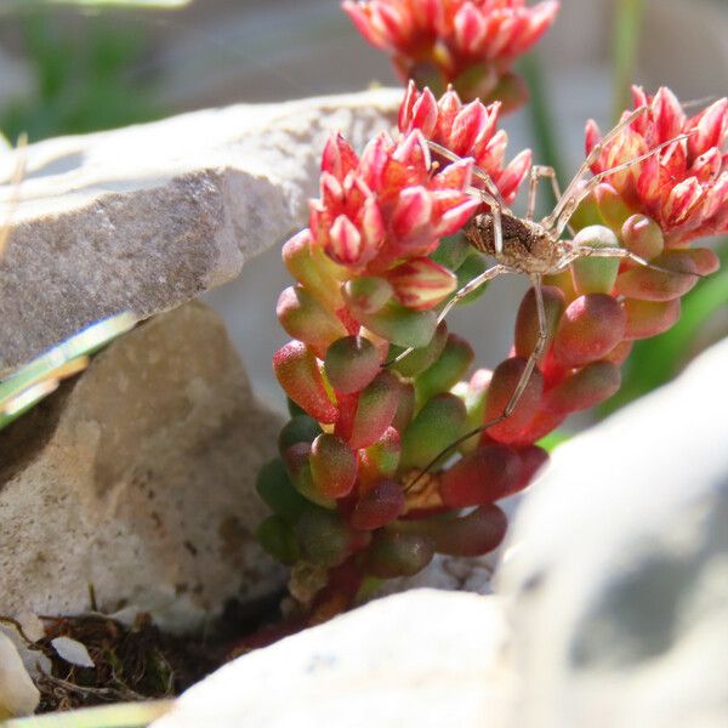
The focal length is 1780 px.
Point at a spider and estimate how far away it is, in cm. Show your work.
Position in the image: (534, 244)
Opposite edges: (417, 477), (643, 106)
Apparent size = sqrt((643 - 417)^2 + (477 - 106)^2) = 434 px
Actual size ≈ 3.6 cm
Depth = focal length * actual size / apparent size = 1780 * 3.6 / 434 = 14.8 cm
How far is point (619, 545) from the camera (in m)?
0.110
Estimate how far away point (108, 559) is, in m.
0.154
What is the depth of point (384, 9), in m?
0.169
